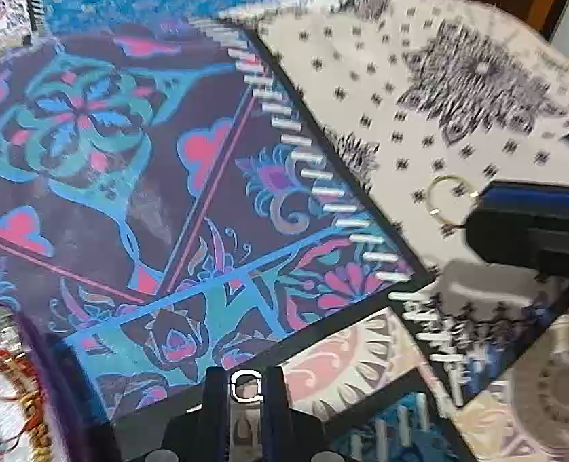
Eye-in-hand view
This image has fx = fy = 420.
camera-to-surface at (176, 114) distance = 18.8 centimetres
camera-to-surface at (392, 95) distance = 23.0 centimetres
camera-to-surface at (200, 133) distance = 18.7 centimetres
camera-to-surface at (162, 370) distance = 13.5 centimetres
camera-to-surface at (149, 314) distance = 14.6 centimetres
